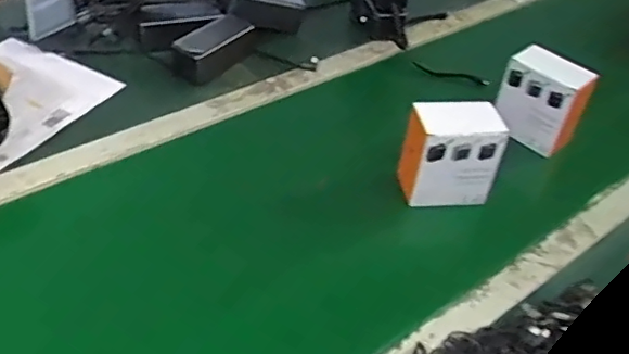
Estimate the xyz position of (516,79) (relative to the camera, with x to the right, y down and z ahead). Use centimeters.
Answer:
(26.7, -12.8, 85.4)

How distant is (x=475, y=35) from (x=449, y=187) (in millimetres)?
435

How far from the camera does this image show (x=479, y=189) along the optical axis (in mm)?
779

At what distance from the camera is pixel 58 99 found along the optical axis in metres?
0.861

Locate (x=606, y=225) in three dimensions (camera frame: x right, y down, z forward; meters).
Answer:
(0.354, 0.059, 0.783)

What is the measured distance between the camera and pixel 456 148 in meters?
0.725

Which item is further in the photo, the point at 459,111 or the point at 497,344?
the point at 459,111

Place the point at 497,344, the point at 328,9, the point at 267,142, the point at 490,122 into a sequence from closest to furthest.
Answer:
the point at 497,344
the point at 490,122
the point at 267,142
the point at 328,9

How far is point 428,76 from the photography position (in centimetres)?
99.2

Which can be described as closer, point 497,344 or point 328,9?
point 497,344

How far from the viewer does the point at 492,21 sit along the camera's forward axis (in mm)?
1173

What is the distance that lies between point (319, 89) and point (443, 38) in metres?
0.251

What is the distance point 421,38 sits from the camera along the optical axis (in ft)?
3.431

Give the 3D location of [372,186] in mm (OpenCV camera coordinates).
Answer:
(88, 14, 979)

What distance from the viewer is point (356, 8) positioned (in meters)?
1.068

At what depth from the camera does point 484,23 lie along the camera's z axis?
1.164m

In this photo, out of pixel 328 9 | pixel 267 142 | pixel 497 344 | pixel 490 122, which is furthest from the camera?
pixel 328 9

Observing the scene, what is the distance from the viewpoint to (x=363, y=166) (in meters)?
0.971

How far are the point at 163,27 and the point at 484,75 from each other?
1.625 feet

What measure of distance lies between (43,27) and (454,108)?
60.3cm

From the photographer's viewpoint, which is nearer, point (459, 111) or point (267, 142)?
point (459, 111)

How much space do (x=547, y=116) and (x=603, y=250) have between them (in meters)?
0.222

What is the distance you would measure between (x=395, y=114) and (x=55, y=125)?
47.8cm
